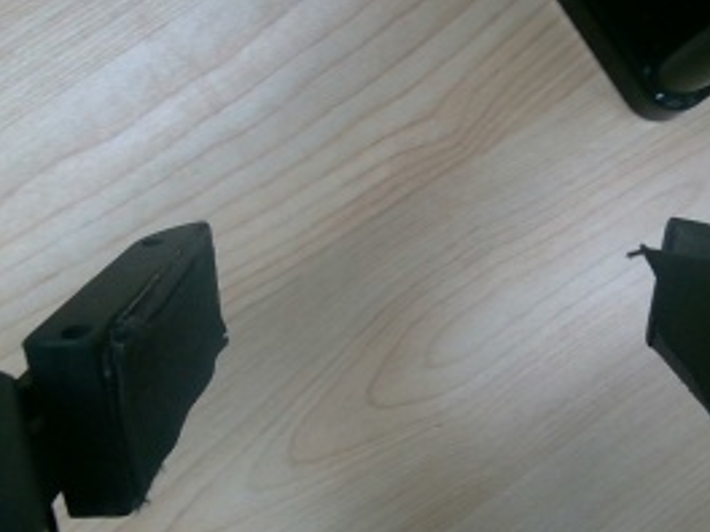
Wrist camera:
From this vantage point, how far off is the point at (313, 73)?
Approx. 180 mm
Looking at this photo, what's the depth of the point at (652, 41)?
Approx. 167 mm
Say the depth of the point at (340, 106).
Approx. 180 mm
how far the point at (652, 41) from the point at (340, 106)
Approx. 95 mm
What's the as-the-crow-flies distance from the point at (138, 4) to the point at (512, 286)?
Approx. 143 mm
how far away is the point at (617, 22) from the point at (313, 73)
Approx. 93 mm
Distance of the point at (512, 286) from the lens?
Approx. 179 mm
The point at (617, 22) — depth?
Approx. 169 mm
